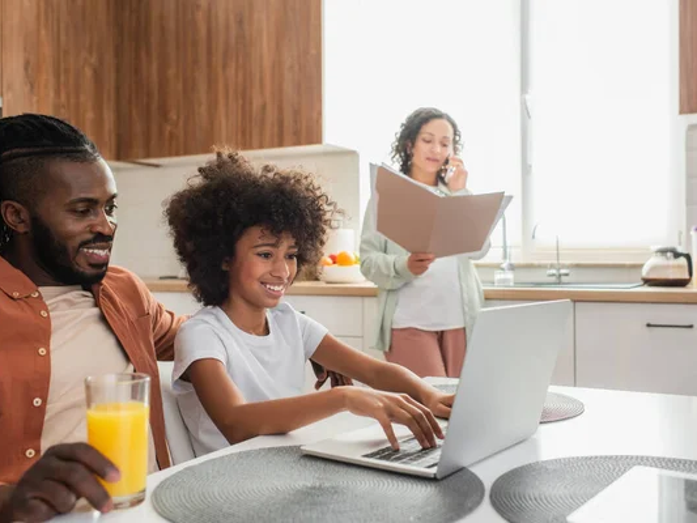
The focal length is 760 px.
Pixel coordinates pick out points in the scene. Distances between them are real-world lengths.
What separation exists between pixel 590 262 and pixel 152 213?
2.19 meters

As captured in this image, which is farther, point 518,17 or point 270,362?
point 518,17

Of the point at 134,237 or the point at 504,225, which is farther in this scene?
the point at 134,237

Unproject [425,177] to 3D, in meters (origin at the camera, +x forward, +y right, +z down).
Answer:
(2.66, 0.27, -0.30)

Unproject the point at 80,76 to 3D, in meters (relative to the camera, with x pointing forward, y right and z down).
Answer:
(3.38, -1.20, -0.83)

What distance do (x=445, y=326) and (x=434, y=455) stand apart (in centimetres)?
158

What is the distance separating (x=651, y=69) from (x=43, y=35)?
98.8 inches

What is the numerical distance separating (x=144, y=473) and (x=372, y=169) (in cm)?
149

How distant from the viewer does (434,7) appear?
3.46 meters

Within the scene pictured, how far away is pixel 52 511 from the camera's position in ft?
2.28

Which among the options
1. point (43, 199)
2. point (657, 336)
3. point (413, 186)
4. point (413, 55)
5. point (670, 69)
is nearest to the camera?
point (43, 199)

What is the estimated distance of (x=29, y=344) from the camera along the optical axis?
111cm

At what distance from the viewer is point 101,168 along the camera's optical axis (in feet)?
3.99

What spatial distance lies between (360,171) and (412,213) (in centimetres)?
138

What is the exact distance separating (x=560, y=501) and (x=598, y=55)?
2757mm

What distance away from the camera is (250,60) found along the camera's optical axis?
3.32m

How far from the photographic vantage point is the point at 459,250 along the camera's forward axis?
7.47 feet

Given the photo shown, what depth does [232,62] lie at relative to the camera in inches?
132

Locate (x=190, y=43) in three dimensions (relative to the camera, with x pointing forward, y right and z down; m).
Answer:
(3.46, -0.72, -1.00)

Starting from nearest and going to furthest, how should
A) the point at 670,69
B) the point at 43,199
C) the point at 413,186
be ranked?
1. the point at 43,199
2. the point at 413,186
3. the point at 670,69

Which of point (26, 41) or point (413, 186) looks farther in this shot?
point (26, 41)

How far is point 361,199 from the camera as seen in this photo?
3.45 m

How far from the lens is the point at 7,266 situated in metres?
1.14
